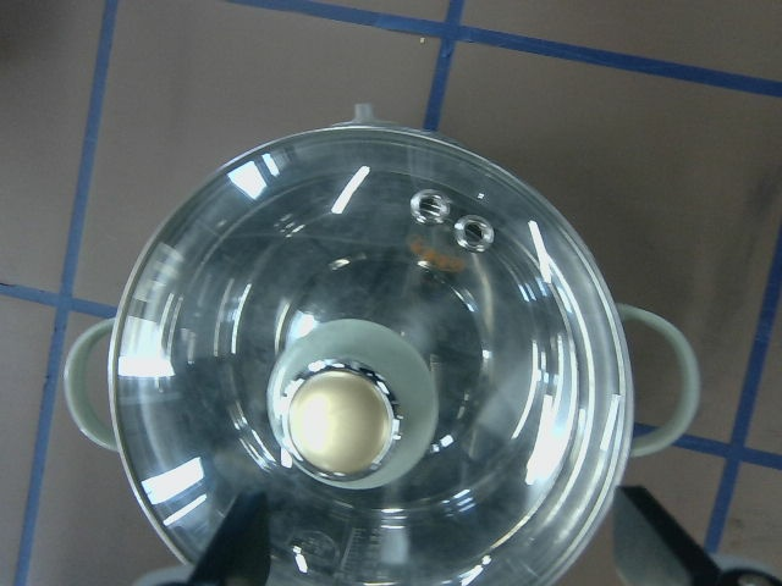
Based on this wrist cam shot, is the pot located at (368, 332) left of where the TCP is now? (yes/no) yes
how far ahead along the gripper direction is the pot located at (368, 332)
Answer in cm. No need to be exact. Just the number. 7
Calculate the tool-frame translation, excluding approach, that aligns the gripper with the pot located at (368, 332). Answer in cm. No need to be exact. 2 to the left, 3 up
